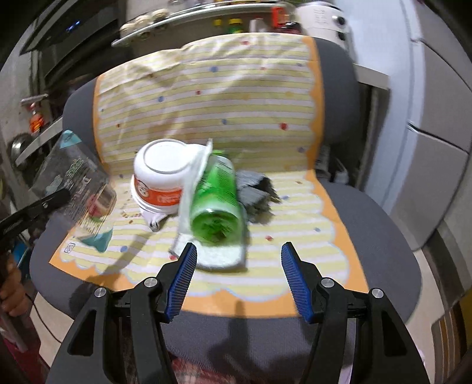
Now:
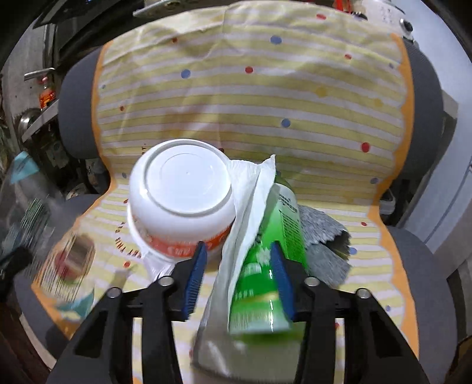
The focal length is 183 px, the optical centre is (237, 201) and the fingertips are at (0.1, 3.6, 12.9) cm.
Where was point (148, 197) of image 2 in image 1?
[146, 167]
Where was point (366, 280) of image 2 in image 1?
[295, 212]
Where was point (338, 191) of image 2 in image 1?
[275, 162]
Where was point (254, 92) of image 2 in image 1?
[203, 106]
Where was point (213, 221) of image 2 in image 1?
[182, 176]
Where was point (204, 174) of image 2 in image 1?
[175, 154]
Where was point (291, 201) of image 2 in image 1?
[227, 164]
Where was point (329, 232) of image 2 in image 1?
[255, 179]
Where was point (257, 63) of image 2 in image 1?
[203, 87]
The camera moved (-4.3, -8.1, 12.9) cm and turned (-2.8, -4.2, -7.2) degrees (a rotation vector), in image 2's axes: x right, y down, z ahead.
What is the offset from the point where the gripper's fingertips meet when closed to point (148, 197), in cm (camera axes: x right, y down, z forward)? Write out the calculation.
In image 1: (146, 167)
Lens distortion: too large to triangulate
Depth by eye ≈ 14.1 cm
Right of the camera ≈ -7.6 cm
Down from the camera ≈ -0.3 cm
From the fingertips = (right, down, depth) - fingertips = (-7.6, -0.3, 14.1) - (0.1, 3.6, 12.9) = (-7.7, -3.9, 1.2) cm
Between the fingers? no
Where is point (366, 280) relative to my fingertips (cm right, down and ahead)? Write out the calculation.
In image 1: (295, 212)
Lens distortion: too large to triangulate
Depth by eye ≈ 17.5 cm
Right of the camera ≈ 16.6 cm
Down from the camera ≈ 10.2 cm
From the fingertips = (right, down, depth) - fingertips = (16.6, 10.2, 17.5) - (0.1, 3.6, 12.9) = (16.5, 6.6, 4.6) cm
Between the fingers? no
